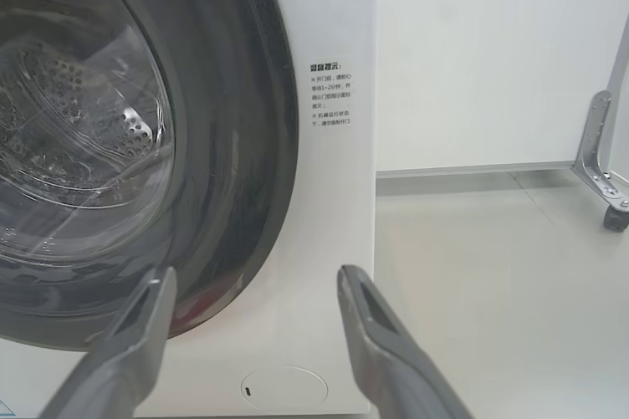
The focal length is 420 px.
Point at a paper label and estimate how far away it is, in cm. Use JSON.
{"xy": [327, 74], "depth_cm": 30.3}
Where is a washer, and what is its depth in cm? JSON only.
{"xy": [53, 114], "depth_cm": 39.1}
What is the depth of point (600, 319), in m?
0.669
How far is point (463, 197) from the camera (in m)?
1.049
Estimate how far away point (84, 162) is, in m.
0.415
